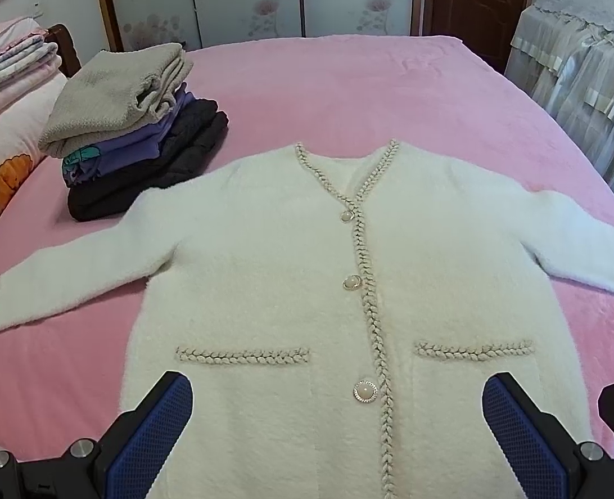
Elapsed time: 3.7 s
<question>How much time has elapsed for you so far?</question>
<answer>3.7 seconds</answer>
<question>Please estimate how far the pink bed seen at (335, 88) lies from the spot at (37, 286). (in inches) Say it as you would aloud.</question>
<answer>Thirty-three inches</answer>
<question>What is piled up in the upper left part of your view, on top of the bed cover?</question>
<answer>A stack of folded clothes</answer>
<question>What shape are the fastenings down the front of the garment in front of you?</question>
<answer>They are round.</answer>
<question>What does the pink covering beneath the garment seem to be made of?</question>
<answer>Soft, plush fabric</answer>
<question>Looking at this photo, what's the depth of the spot at (401, 76) (inches)? Say it as you would aloud.</question>
<answer>Thirty-seven inches</answer>
<question>Where along the depth axis is the cream fuzzy cardigan seen at (279, 290), counting from the camera (inches)? Say it as you would aloud.</question>
<answer>Sixteen inches</answer>
